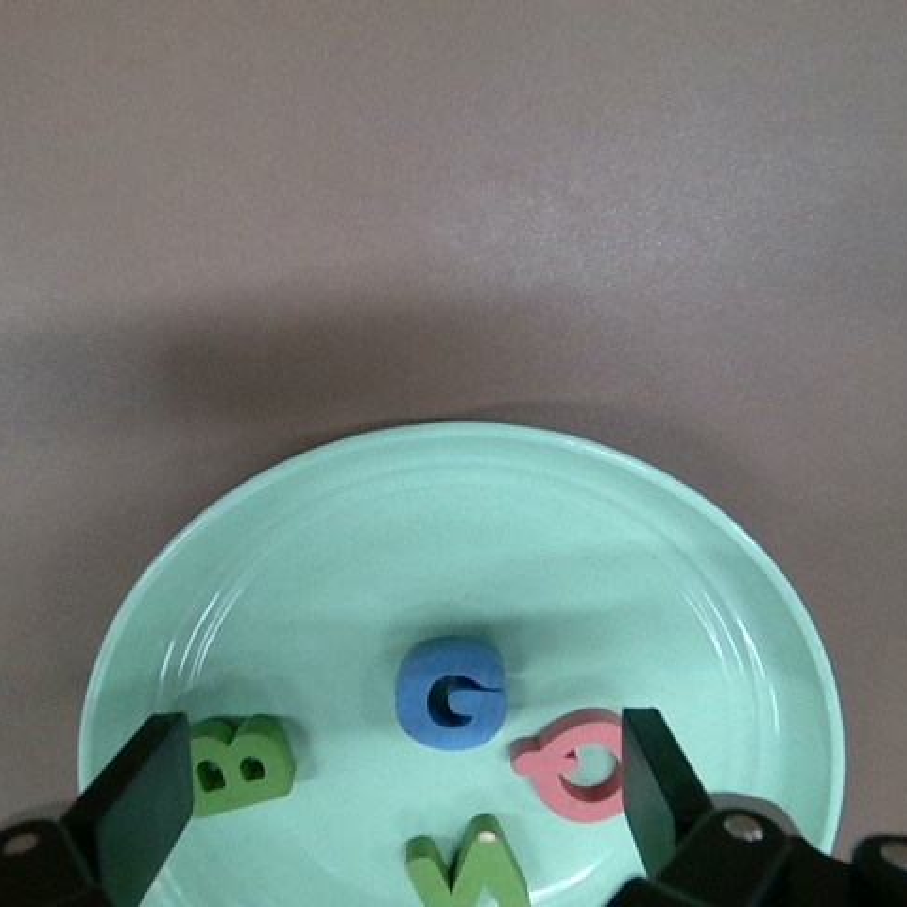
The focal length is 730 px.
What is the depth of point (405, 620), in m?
0.203
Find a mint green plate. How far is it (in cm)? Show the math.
Position in the image: (615, 590)
Edge pixels: (97, 665), (828, 665)
Size in pixels = 828 − 97 = 731 px
Real size ≈ 18.2 cm
Depth = focal length × real size / size in pixels = 730 × 18.2 / 731 = 18.2 cm
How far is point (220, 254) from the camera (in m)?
0.187
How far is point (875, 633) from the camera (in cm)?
20.8
